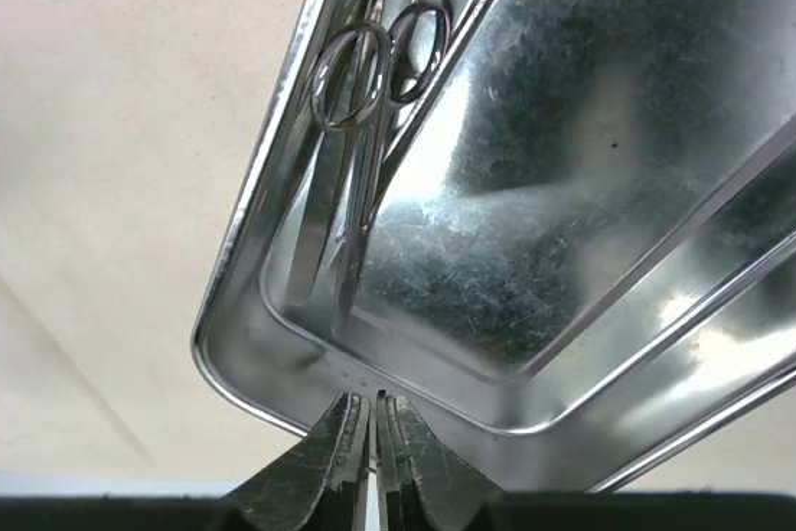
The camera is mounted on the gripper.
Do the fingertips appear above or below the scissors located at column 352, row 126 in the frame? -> The fingertips appear below the scissors located at column 352, row 126 in the frame.
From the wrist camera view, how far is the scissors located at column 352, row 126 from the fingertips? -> It measures 83 mm.
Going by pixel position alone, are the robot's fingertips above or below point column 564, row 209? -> The robot's fingertips appear below point column 564, row 209 in the photo.
